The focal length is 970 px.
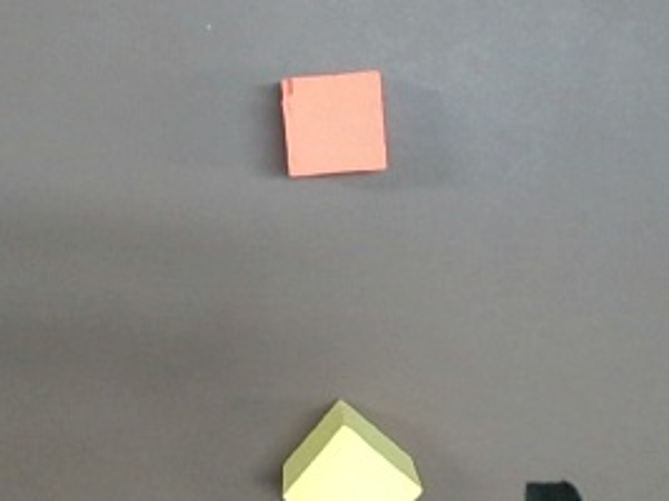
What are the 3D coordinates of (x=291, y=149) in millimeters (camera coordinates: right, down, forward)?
(-25, -61, 574)

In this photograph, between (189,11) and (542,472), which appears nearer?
(189,11)

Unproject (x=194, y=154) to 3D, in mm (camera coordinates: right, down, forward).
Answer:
(-92, -64, 633)

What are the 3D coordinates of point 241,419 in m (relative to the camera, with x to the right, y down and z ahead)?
(-0.062, 0.111, 0.659)

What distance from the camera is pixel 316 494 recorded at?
23.91 inches

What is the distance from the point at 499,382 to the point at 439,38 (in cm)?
23.2

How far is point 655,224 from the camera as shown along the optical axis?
2.147 ft

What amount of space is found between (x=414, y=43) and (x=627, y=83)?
145 mm

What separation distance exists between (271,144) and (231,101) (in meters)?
0.04

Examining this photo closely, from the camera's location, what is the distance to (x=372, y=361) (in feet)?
2.16

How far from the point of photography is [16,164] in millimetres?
628

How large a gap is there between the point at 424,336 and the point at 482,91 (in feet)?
0.55

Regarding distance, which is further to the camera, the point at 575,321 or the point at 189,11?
the point at 575,321

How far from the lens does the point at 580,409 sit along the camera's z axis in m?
0.67

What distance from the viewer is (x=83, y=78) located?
0.62 m

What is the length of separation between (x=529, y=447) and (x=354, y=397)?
4.83 inches

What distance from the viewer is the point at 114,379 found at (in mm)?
651

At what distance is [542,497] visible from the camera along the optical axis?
15.2 centimetres

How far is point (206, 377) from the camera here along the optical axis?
654 mm

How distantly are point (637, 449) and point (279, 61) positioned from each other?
1.162 ft
